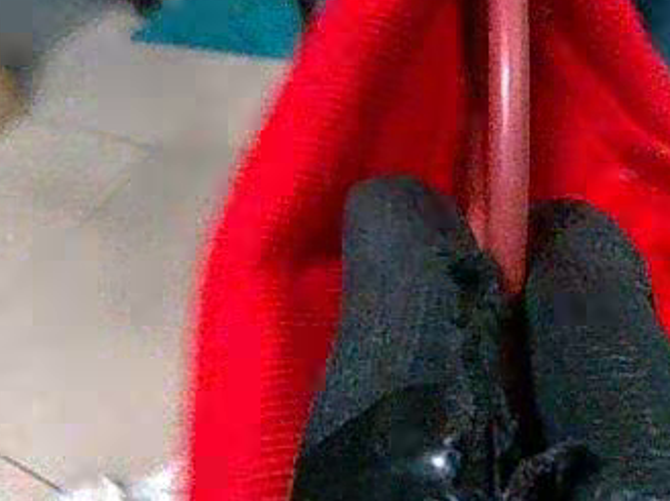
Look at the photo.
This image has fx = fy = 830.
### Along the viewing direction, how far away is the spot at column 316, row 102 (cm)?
10cm or so.

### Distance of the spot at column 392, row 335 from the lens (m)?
Roughly 0.07m from the viewpoint.

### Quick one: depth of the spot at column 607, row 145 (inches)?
That's 5in.

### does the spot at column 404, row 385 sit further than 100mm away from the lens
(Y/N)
N

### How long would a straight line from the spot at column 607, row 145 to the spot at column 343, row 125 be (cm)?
5cm

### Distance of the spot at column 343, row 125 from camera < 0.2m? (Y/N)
Y

